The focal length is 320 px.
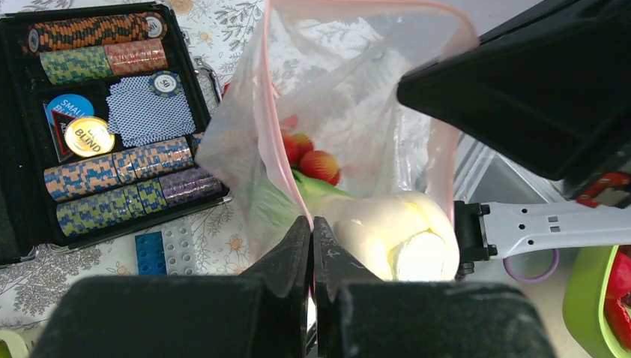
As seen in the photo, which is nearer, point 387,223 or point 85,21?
point 387,223

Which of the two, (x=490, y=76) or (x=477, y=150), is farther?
(x=477, y=150)

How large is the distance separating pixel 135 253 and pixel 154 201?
0.076 meters

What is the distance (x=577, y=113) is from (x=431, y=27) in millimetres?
68

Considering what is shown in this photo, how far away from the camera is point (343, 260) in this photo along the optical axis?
9.1cm

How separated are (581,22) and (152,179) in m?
0.404

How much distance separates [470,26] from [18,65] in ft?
1.590

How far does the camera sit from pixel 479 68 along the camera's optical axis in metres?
0.129

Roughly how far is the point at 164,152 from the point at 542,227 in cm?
43.9

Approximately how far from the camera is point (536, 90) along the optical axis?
0.406ft

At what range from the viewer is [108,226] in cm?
36.5

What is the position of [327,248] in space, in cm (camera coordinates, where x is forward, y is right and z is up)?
(10.0, 0.4, -2.2)

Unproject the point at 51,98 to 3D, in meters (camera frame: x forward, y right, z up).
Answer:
(0.394, -0.325, 0.099)

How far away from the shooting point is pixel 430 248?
0.131 m

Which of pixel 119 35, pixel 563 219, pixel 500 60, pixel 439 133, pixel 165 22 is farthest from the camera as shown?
pixel 165 22

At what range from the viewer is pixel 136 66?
0.418 meters

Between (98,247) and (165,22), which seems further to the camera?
(165,22)

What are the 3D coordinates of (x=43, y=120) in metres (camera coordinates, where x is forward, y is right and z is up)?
(0.380, -0.323, 0.069)

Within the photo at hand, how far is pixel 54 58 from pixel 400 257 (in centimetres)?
46.0

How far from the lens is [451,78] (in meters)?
0.139

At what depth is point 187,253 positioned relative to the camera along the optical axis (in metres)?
0.373

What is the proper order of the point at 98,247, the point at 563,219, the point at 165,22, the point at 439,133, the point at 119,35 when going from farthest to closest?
the point at 165,22
the point at 119,35
the point at 98,247
the point at 563,219
the point at 439,133

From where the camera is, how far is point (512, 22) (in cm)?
13.0
